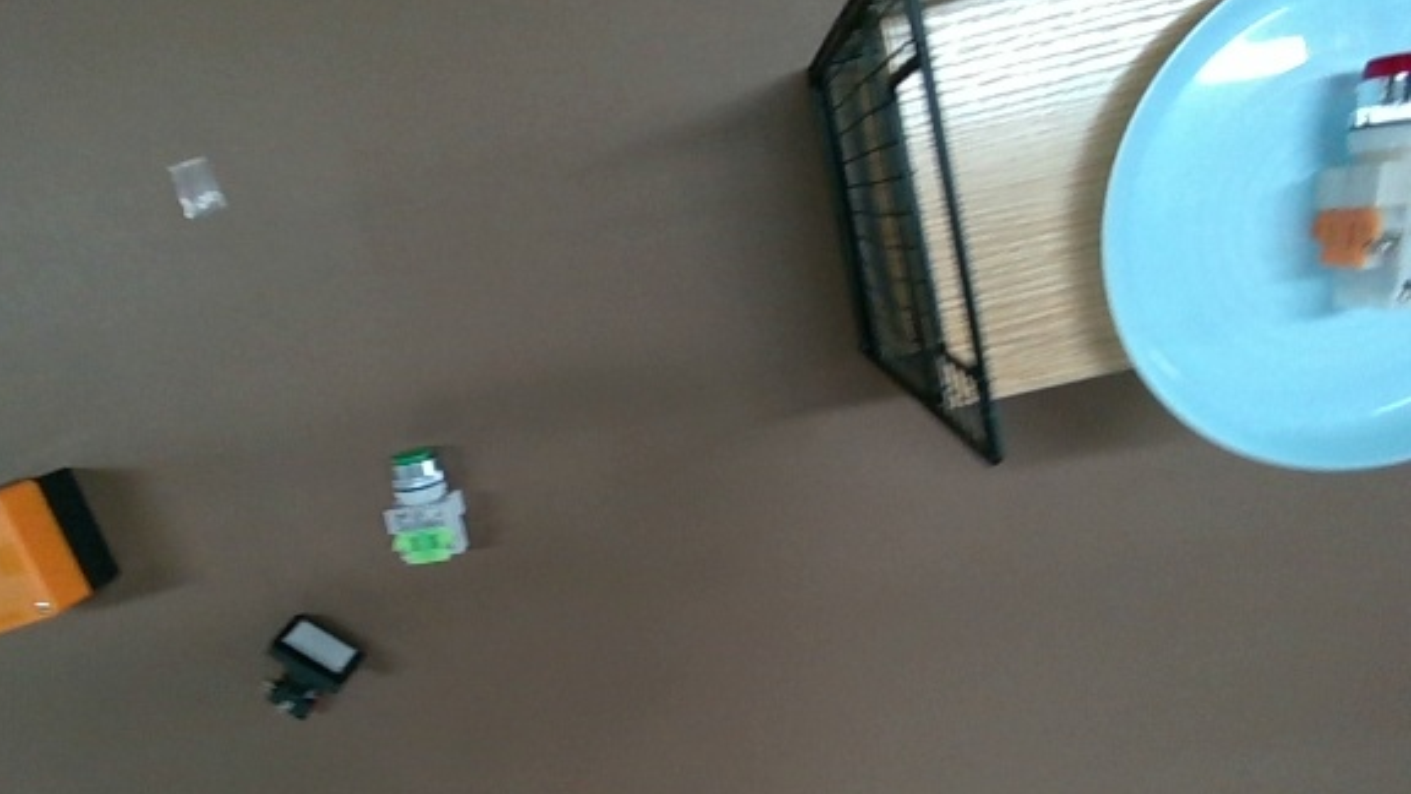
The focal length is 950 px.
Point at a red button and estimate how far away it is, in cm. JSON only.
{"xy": [1363, 158], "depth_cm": 32.7}
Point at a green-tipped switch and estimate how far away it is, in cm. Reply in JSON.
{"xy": [425, 506], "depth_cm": 54.8}
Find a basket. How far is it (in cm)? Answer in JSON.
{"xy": [922, 295], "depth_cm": 36.1}
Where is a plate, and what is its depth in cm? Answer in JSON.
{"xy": [1216, 295], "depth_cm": 35.5}
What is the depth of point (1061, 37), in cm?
33.9
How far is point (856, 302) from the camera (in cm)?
52.2
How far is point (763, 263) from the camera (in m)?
0.522
